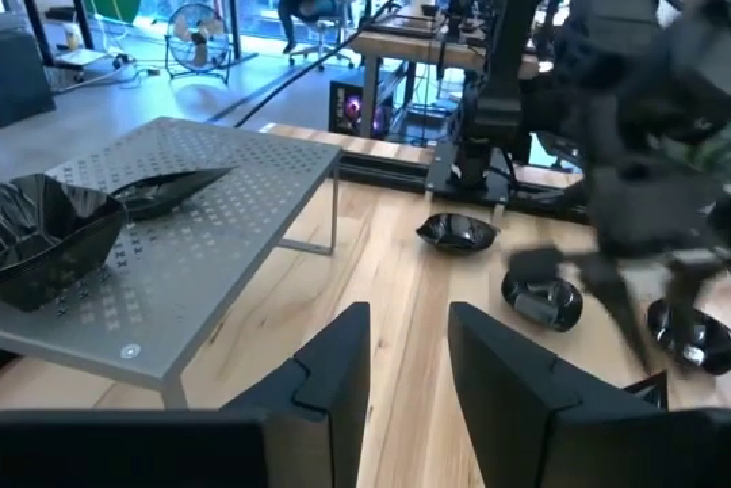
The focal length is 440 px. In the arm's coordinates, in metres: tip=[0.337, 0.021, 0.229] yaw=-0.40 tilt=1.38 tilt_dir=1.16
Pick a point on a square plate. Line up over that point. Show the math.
Square plate: pixel (22, 236)
Where the gripper would land: below the image
Error right in the image ~ -0.219 m
Error up in the image ~ 0.144 m
Image right, in the arm's axes = (cos(yaw), sin(yaw)) = (cos(-0.40), sin(-0.40)) = (0.921, -0.389)
Image up, in the arm's axes = (-sin(yaw), cos(yaw)) = (0.389, 0.921)
Move = error right * image right + error up * image up = -0.219 * (0.921, -0.389) + 0.144 * (0.389, 0.921) = (-0.146, 0.218) m
Goal = tip + move = (0.337, 0.021) + (-0.146, 0.218) = (0.191, 0.239) m
Distance to move = sqrt((-0.146)**2 + 0.218**2) = 0.262 m
Lined up already (within 0.02 m)? 0.262 >= 0.02, so no
